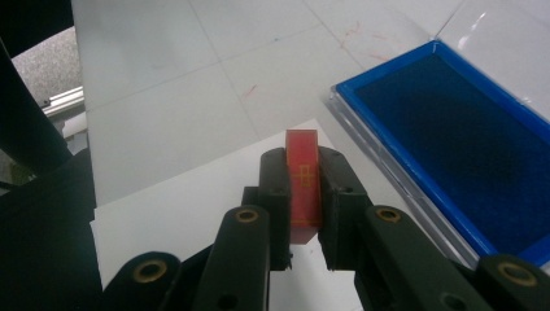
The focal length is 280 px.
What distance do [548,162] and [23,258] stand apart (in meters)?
0.288

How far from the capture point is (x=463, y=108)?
0.165 meters

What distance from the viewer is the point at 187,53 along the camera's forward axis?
0.230m

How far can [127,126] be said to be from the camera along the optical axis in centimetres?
19.8

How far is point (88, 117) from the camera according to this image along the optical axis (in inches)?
8.06

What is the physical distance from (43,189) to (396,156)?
8.74 inches

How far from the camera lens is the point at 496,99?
16.5 centimetres

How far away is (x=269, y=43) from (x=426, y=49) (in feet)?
0.377

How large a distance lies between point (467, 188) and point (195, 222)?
0.475 ft

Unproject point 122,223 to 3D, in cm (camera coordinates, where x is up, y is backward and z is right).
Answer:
(-4.0, -16.2, -8.8)

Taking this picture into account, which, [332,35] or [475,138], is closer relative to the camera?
[475,138]

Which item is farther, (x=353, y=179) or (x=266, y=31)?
(x=266, y=31)

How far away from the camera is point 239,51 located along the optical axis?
226mm

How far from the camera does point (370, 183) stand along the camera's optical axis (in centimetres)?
16.3

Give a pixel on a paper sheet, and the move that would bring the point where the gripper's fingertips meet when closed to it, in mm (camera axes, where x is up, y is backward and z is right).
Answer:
(188, 195), offset (-17, -56, -60)

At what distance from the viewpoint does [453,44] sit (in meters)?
0.211

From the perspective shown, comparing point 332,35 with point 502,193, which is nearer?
point 502,193

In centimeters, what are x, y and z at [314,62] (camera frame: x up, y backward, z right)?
(7.0, -21.3, 3.0)

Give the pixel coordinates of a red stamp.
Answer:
[302, 185]
